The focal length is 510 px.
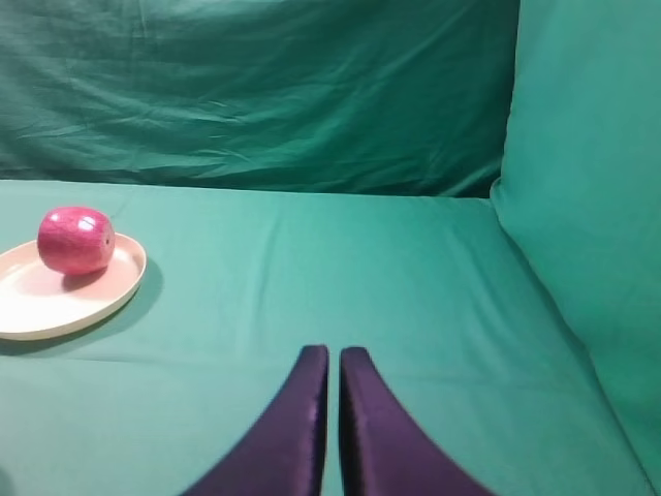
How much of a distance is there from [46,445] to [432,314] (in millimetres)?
371

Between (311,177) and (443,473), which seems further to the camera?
(311,177)

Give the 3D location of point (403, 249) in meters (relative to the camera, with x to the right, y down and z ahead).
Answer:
(0.094, 0.013, 0.646)

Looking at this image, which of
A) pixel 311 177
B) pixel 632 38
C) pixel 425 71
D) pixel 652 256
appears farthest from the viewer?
pixel 311 177

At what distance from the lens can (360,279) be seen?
0.594m

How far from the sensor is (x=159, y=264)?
2.040 ft

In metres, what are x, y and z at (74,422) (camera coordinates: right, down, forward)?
(-0.213, 0.153, 0.431)

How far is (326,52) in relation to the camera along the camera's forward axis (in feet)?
2.313

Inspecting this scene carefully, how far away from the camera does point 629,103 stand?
0.399 meters

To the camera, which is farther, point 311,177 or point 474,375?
point 311,177

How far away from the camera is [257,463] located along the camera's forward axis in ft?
0.238

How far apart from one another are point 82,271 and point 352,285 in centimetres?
29.9

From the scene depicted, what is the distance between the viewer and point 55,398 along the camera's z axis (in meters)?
0.452

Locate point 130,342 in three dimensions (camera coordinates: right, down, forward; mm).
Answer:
(-197, 102, 509)

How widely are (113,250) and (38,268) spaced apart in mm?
93

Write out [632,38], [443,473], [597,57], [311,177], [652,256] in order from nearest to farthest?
[443,473]
[652,256]
[632,38]
[597,57]
[311,177]

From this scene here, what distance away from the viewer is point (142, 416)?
43.5 centimetres

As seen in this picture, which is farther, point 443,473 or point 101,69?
point 101,69

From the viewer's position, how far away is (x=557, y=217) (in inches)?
20.53

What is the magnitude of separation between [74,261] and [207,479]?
0.544 metres

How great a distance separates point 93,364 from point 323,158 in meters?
0.443

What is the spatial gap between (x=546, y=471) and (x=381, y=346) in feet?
0.573

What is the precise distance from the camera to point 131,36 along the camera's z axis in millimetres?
713
